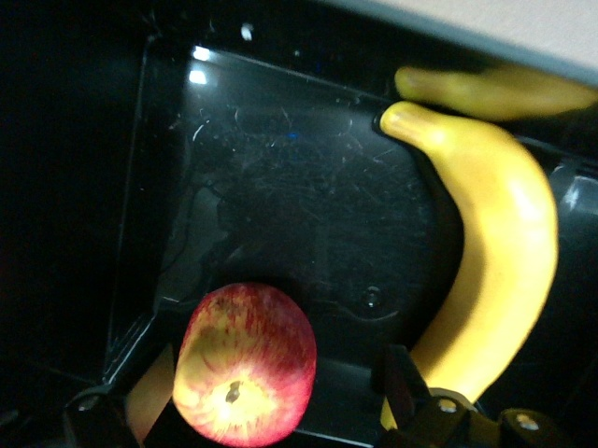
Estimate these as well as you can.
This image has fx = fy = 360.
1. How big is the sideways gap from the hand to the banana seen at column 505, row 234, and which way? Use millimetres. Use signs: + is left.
-102
